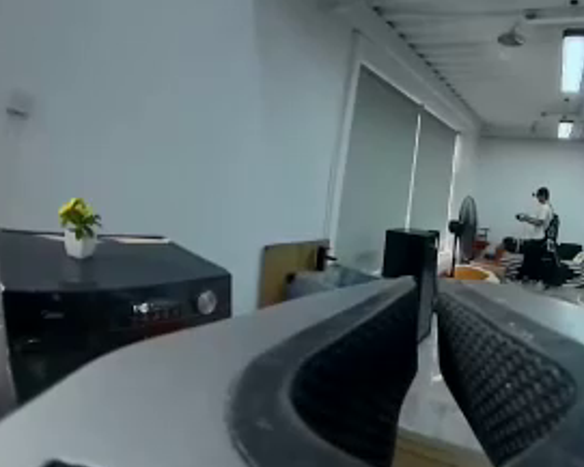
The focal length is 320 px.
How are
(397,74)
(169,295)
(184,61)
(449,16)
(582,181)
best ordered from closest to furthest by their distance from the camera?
(169,295) → (184,61) → (449,16) → (397,74) → (582,181)

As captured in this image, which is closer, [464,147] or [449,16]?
[449,16]

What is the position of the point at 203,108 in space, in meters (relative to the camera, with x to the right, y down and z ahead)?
(-0.476, -0.599, 1.655)

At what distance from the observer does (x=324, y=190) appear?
248.6 centimetres

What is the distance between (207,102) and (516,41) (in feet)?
6.29

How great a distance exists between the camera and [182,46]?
1472mm

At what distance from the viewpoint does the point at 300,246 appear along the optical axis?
7.744 feet

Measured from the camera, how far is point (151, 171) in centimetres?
157.1

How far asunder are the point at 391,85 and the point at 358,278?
207.8cm

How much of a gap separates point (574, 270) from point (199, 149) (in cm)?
564.1

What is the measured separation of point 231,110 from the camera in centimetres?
177.1

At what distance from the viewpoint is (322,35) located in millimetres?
2071

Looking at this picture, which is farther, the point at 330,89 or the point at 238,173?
the point at 330,89

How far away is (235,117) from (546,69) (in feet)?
10.10

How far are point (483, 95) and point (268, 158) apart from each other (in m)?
3.42

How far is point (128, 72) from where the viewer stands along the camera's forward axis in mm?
1355

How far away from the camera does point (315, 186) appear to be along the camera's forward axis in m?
2.42

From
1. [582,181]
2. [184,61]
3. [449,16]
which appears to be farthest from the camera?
[582,181]

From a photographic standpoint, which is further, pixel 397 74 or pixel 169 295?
pixel 397 74

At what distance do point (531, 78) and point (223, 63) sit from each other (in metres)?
3.26

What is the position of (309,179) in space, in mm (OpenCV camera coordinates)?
(112, -373, 2350)

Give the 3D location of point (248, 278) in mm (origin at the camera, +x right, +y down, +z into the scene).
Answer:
(-259, 271, 2132)

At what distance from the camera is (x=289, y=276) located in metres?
2.33
